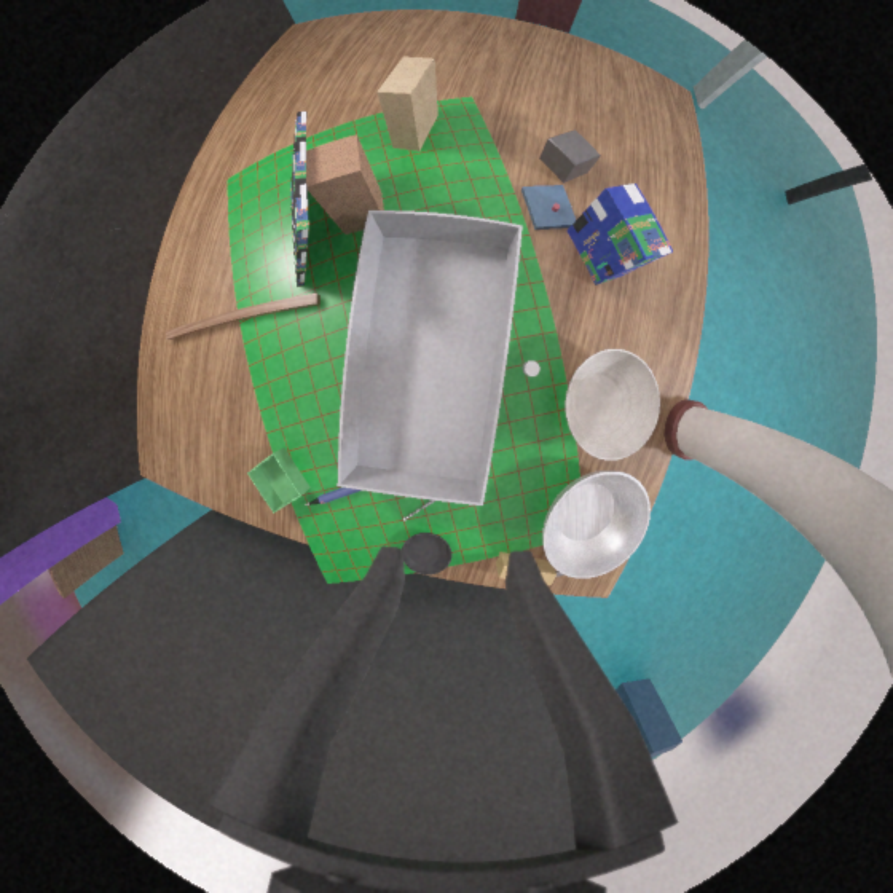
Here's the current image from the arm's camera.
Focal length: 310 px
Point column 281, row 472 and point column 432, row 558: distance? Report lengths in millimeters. 249
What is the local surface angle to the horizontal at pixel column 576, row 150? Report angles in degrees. 1
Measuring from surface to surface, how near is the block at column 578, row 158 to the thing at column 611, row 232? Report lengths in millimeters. 71
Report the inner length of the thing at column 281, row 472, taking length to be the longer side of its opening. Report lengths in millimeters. 64
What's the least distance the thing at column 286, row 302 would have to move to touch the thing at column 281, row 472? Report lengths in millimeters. 184
